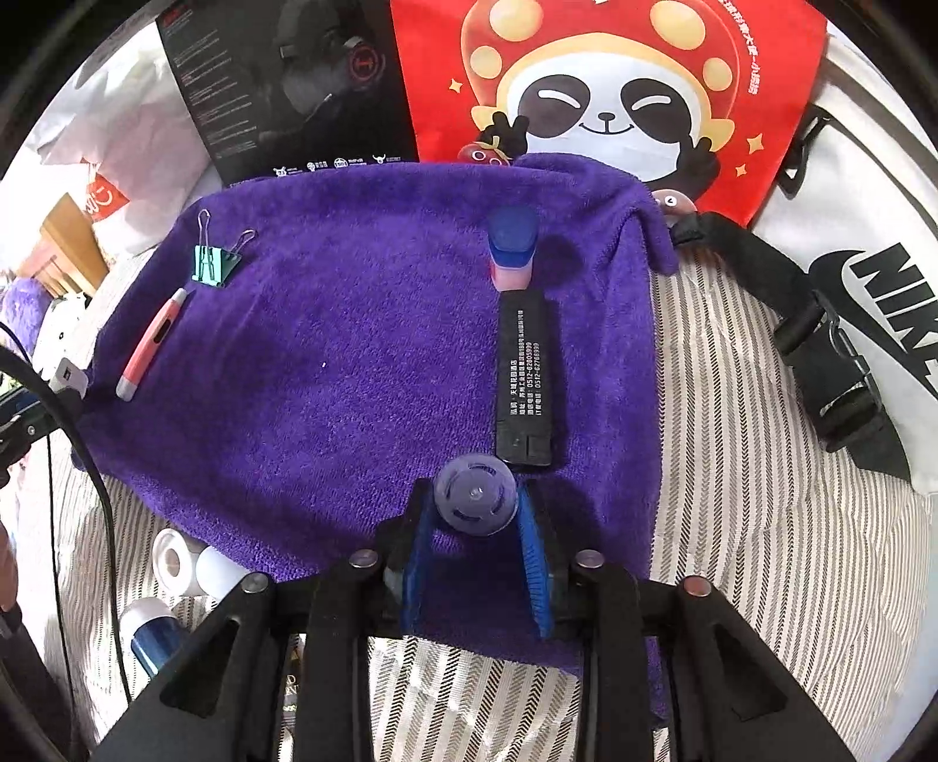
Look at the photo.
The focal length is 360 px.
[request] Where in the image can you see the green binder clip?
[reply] 214,264
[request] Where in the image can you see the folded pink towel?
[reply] Not in frame.
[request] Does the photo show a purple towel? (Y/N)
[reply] Y.
